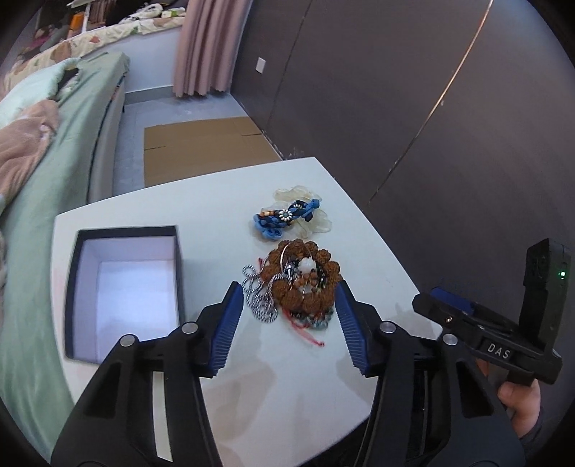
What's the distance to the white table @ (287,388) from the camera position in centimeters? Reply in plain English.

It's 16.9 cm away.

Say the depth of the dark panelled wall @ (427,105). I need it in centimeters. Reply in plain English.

That's 45.0 cm.

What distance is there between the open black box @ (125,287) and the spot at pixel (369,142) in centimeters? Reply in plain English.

74.3 cm

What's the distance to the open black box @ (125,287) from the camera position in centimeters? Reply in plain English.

17.4 cm.

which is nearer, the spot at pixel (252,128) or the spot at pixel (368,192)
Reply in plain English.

The spot at pixel (368,192) is closer.

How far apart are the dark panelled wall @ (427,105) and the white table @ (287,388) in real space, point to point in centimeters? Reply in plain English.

Around 69.0 cm, point to point.

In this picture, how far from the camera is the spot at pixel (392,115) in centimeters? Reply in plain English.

It's roughly 55.6 cm from the lens.

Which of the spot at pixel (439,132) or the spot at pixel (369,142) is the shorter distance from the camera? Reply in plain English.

The spot at pixel (439,132) is in front.

